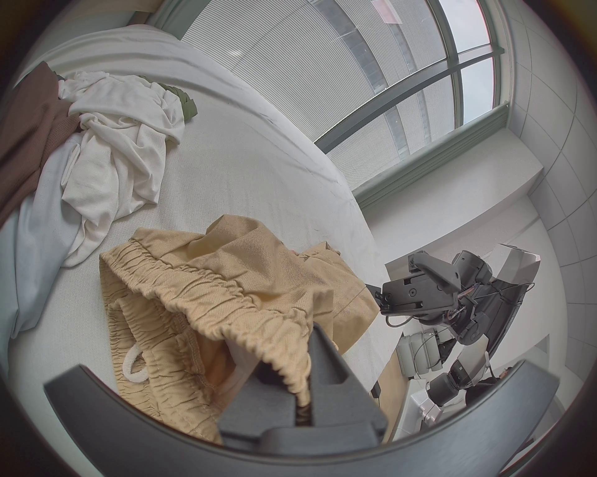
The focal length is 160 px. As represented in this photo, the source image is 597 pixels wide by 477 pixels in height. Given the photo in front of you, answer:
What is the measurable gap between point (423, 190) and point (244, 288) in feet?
7.454

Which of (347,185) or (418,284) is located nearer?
(418,284)

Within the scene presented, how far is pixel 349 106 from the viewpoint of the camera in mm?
1072

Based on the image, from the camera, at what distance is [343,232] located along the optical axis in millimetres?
608

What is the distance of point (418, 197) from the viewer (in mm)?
1649

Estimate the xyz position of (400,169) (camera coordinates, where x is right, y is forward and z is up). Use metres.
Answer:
(1.108, 1.480, 0.757)

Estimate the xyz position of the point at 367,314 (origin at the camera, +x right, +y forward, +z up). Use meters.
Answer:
(0.073, 0.151, -0.080)

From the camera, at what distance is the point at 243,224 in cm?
11.4

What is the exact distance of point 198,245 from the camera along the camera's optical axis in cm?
10.9

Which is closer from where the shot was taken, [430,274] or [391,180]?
[430,274]

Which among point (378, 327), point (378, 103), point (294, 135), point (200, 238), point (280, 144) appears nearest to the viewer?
point (200, 238)

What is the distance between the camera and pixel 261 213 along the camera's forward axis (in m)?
0.293

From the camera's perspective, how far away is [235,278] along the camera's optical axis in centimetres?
8.5

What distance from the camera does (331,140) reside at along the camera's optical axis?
49.41 inches

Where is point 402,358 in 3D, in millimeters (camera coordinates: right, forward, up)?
(1417, 1630, -1637)

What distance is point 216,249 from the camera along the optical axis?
10.6cm

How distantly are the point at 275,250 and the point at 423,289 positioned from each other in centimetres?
18.6

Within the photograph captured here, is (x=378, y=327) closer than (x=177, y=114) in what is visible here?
No

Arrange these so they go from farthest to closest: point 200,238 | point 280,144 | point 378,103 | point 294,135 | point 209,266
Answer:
point 378,103, point 294,135, point 280,144, point 200,238, point 209,266

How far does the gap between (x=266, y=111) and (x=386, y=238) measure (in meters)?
1.852

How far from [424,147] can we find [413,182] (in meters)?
0.459

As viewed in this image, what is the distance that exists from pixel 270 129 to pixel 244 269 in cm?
62.8

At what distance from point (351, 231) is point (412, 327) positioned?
7.639 ft
